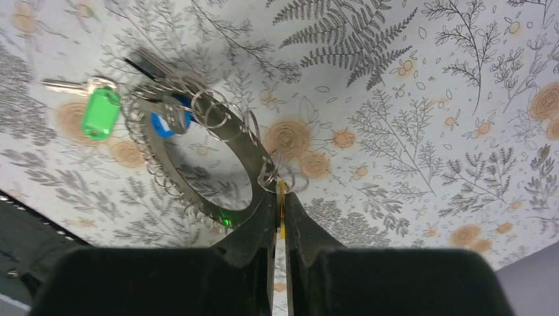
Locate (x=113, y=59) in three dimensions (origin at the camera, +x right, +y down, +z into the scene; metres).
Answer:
(-0.128, -0.077, 0.214)

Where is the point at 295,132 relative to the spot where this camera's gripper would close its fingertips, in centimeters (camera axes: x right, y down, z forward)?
(1.3, -4.5, 11.4)

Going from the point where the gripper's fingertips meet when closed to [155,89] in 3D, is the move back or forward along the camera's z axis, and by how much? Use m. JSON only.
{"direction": "forward", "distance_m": 0.047}

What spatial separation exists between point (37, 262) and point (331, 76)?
0.35 metres

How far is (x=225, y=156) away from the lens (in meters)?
0.27

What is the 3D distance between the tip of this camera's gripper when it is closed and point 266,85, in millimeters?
121

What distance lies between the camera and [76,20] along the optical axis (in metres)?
0.20

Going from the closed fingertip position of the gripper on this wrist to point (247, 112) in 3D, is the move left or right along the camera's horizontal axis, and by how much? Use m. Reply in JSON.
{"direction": "left", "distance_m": 0.029}

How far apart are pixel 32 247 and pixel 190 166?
19.1 centimetres

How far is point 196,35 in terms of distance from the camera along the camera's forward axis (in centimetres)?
21.3

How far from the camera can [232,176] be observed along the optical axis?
0.28 m

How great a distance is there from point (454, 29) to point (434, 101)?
62mm

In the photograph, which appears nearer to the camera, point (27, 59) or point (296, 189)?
point (27, 59)

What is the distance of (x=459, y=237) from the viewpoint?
0.37 metres

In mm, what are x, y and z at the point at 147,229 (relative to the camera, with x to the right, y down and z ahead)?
(-142, 72, 299)

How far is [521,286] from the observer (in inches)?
15.97

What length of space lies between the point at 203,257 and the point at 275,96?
22.2 cm

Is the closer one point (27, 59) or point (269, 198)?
point (269, 198)

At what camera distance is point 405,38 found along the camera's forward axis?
232 millimetres

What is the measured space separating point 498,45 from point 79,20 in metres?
0.33

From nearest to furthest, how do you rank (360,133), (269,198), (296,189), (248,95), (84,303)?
(84,303) < (269,198) < (248,95) < (360,133) < (296,189)

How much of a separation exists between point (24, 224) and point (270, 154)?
0.25 m

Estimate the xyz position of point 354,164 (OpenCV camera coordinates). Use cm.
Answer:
(7.3, 0.3, 28.9)

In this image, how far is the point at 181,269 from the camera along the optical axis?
32 mm

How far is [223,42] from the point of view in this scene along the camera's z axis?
0.22 metres

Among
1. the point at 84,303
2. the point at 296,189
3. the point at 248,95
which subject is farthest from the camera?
the point at 296,189
